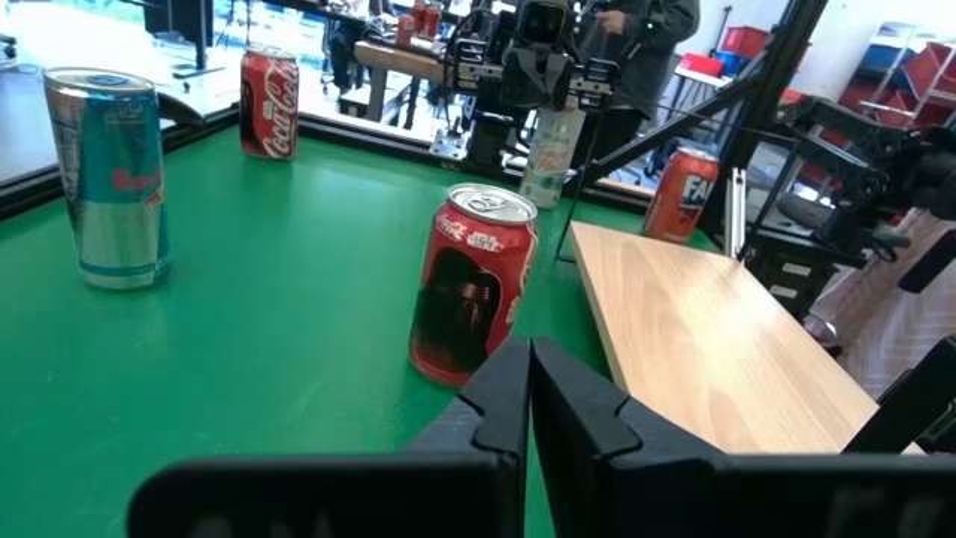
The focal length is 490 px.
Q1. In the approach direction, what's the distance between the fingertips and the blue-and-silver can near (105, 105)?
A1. It's 20.3 cm.

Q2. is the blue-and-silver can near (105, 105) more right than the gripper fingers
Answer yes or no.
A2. No

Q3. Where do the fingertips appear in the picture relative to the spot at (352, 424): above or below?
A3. In the picture, the fingertips are above the spot at (352, 424).

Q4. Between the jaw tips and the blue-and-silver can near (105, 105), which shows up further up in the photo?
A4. The blue-and-silver can near (105, 105) is further up in the photo.

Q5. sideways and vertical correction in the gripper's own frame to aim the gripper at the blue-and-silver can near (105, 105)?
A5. It's 23.4 cm to the left and 5.2 cm up in the gripper's frame.

